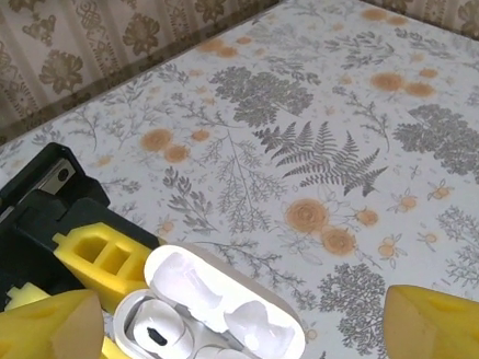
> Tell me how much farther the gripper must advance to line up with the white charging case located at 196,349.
Approximately 3.0 cm.
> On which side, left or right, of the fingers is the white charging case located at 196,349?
Left.
